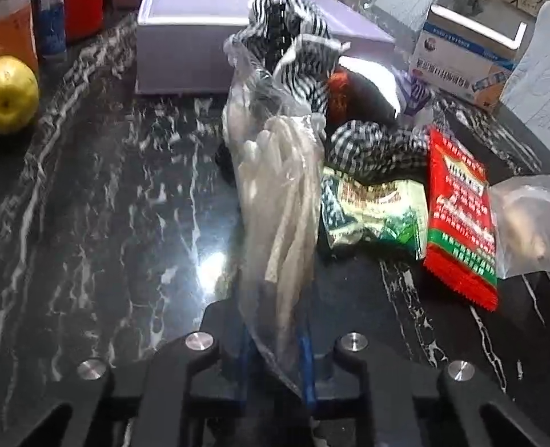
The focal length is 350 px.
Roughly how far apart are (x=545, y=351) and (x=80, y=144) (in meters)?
0.306

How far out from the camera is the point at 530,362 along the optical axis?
0.140 metres

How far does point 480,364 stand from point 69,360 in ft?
0.588

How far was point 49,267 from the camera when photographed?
137 millimetres

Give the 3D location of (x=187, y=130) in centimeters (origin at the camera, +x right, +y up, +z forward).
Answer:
(-5.8, 6.1, 22.2)

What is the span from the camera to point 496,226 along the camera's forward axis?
19.1 centimetres

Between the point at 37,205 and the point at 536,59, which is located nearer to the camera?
the point at 37,205

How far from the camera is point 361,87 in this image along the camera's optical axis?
0.685 feet

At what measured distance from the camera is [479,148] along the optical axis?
0.281m

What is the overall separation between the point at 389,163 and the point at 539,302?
0.134 m

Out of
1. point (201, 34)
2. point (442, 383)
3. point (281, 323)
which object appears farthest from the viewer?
point (201, 34)

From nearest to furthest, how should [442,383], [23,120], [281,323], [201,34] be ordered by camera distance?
[442,383] → [281,323] → [23,120] → [201,34]

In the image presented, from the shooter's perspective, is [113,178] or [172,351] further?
[113,178]

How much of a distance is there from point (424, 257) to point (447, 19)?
29.8 cm

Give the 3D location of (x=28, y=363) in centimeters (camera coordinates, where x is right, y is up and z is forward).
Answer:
(-9.7, -5.9, 10.6)

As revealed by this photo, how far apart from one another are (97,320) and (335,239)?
0.112 m

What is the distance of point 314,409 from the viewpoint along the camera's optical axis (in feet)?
0.235

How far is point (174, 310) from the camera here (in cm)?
13.9

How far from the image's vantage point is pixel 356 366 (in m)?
0.077

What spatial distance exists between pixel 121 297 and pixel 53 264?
1.53 inches

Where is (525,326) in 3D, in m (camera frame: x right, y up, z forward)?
(0.140, -0.062, 0.155)

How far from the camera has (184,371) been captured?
0.072 metres

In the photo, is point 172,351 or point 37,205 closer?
point 172,351
